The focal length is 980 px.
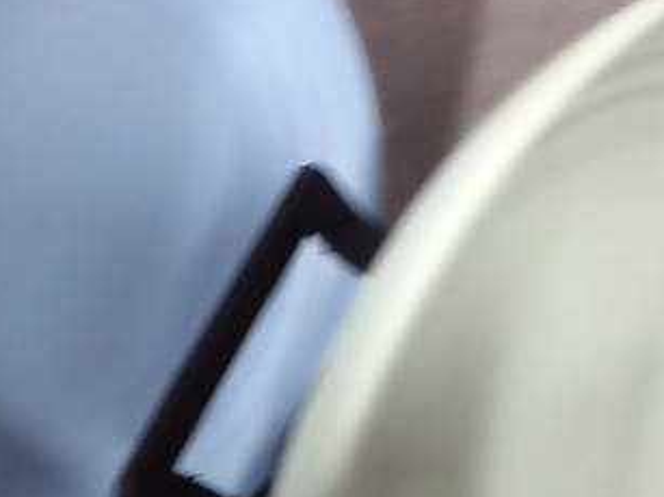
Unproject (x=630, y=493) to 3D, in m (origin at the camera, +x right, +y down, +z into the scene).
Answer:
(0.057, 0.047, 0.189)

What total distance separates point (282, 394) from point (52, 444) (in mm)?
70

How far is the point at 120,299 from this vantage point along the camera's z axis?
0.275m

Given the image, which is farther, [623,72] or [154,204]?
[154,204]

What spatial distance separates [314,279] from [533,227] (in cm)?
15.2

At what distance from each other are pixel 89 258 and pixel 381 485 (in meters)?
0.157

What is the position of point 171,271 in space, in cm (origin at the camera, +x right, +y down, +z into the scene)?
(-4.6, 0.6, 28.0)

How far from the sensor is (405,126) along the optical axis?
0.348 m

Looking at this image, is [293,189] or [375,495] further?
[293,189]

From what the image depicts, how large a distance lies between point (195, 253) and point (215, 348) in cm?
3.8

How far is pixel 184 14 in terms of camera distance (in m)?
0.266

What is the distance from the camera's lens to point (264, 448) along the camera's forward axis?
0.955ft

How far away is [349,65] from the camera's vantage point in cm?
28.2

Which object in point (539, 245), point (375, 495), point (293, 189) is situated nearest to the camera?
point (375, 495)

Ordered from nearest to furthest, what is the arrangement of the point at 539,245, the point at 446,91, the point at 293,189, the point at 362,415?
the point at 362,415 → the point at 539,245 → the point at 293,189 → the point at 446,91

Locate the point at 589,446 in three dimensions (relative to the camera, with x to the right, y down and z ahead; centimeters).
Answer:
(4.6, 3.6, 17.8)

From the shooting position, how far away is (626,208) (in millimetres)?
168

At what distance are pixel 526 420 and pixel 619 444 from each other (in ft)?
0.098

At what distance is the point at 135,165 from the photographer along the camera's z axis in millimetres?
271

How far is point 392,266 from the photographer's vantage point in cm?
11.4

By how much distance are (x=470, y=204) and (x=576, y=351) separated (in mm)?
66

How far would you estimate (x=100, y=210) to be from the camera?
0.268 m

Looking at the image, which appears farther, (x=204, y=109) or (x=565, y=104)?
(x=204, y=109)
